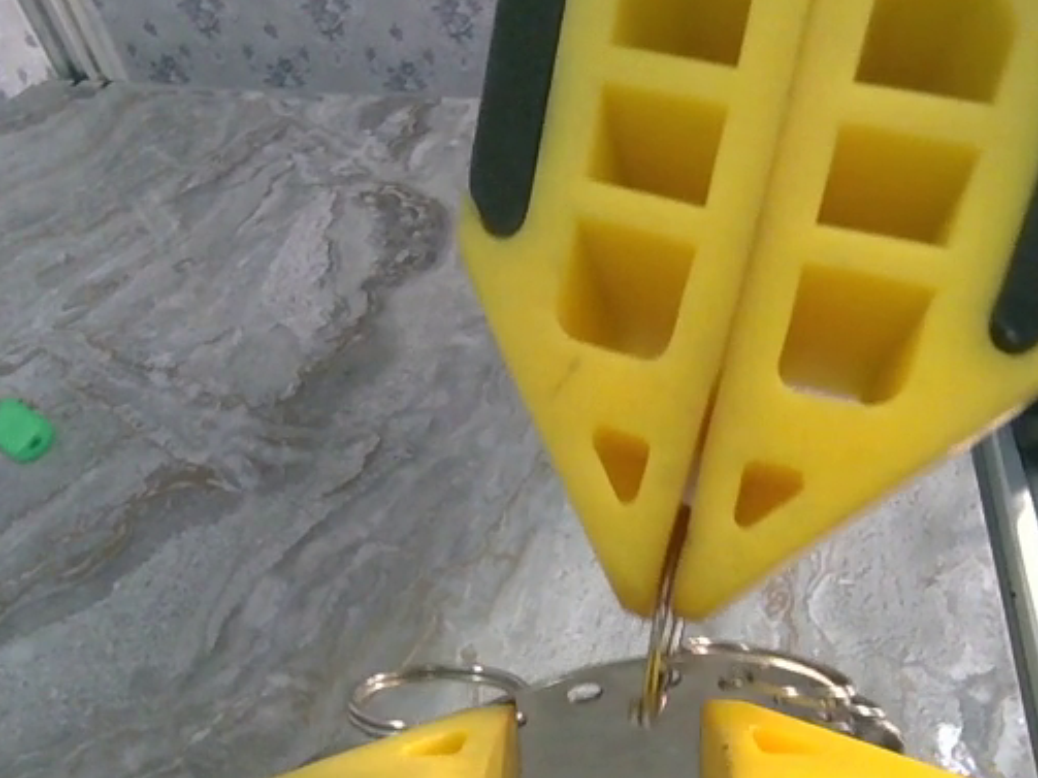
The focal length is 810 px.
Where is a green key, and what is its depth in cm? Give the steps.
Position in the image: (13, 428)
Edge pixels: (2, 452), (33, 411)
Span in the image = sqrt((33 - 2)^2 + (452 - 411)^2) = 51 px
Actual span ≈ 2.3 cm
Depth = focal length * actual span / span in the image = 810 * 2.3 / 51 = 36.5 cm
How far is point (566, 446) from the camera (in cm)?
7.1
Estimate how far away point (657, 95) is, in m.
0.064
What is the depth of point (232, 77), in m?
0.742
